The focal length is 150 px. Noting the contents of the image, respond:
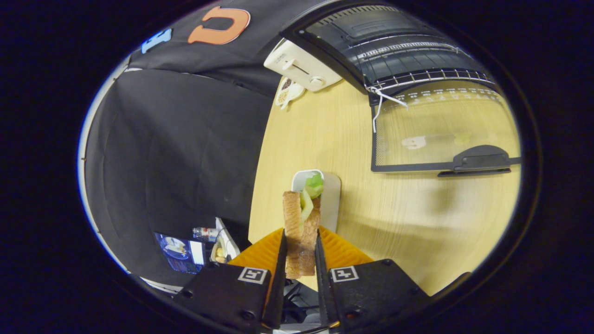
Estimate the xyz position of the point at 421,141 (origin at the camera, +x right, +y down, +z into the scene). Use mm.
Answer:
(157, -47, 148)

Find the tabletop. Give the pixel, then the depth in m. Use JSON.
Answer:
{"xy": [417, 218], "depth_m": 0.139}

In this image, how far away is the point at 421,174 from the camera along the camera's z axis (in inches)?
5.76

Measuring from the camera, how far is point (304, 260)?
0.113m

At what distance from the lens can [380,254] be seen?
0.162 m

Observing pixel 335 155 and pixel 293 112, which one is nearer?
pixel 335 155

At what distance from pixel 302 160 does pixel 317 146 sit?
4.9 centimetres

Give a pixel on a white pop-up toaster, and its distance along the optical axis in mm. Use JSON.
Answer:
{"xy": [301, 67], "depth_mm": 223}

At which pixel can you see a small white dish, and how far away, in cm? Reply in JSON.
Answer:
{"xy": [287, 92], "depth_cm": 41.2}

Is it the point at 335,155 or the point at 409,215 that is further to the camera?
the point at 335,155

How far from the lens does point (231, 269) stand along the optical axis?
0.211 feet

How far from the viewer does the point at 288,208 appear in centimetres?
12.9

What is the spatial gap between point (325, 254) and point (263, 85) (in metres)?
0.857

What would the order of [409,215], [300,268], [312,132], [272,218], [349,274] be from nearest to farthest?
[349,274]
[300,268]
[409,215]
[312,132]
[272,218]

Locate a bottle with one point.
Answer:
[206,232]

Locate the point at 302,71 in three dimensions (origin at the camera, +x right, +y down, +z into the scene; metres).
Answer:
(0.004, -0.230, 0.236)

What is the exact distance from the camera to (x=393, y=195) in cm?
17.2

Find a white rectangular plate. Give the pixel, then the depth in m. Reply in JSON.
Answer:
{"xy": [330, 200], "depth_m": 0.211}

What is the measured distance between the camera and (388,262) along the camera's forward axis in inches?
2.49

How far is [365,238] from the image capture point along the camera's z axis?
18.7cm

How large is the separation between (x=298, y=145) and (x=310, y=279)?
13.47 inches

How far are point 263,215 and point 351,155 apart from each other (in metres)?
0.314
